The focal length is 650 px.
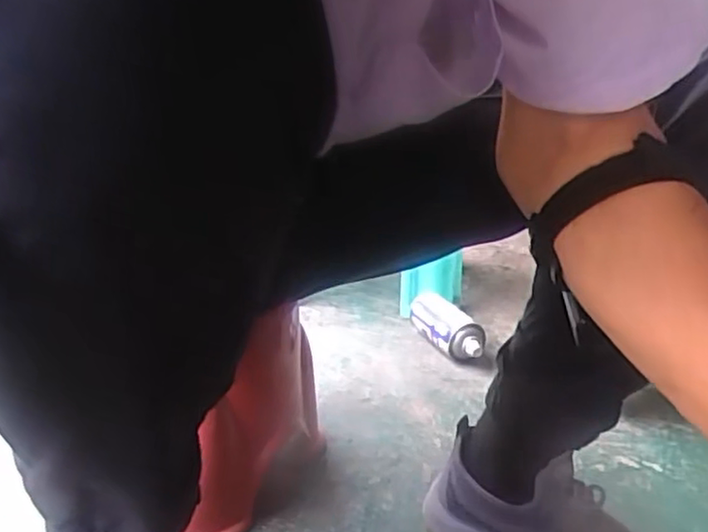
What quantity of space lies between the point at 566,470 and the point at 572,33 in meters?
0.369

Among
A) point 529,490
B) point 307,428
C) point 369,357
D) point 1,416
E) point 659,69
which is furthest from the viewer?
point 369,357

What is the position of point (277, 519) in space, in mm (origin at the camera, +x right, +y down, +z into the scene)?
(-71, 238, 615)

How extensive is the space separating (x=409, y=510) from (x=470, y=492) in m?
0.107

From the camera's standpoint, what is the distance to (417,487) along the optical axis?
67.8 centimetres

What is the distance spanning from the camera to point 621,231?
0.294 metres

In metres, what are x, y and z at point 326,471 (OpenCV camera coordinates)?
(-0.029, 0.219, 0.697)

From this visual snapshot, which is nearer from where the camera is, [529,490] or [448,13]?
[448,13]

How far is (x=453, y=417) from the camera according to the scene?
0.817m

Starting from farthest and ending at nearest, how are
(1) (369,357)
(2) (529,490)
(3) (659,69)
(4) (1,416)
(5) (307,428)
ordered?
(1) (369,357), (5) (307,428), (2) (529,490), (3) (659,69), (4) (1,416)

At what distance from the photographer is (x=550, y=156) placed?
33.1cm

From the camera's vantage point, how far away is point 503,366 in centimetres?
55.1

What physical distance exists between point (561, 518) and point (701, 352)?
295 millimetres

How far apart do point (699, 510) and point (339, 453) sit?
0.375m

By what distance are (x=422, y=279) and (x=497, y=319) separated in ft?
0.499

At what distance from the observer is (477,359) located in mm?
975

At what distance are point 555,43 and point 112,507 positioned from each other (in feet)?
0.935

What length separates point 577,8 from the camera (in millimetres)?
279

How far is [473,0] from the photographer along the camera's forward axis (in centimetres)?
30.6

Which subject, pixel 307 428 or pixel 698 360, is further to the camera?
pixel 307 428

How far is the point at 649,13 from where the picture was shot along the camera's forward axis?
0.904 ft

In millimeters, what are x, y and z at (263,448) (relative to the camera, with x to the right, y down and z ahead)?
(-86, 173, 622)

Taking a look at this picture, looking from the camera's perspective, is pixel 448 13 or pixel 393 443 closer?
pixel 448 13
